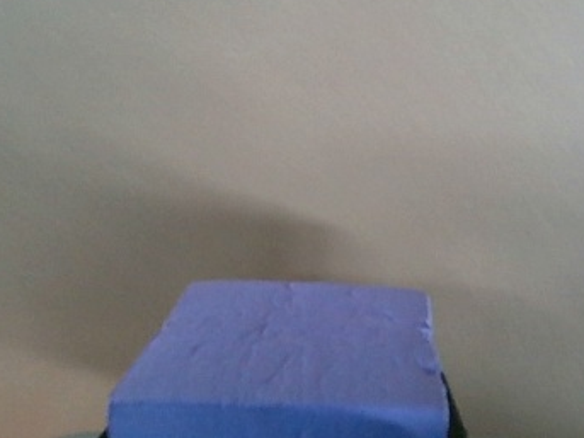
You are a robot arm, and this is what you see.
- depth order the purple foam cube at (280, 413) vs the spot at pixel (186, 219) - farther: The spot at pixel (186, 219).
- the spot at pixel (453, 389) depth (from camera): 9.0 in.
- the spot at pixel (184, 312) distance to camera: 6.0 in.
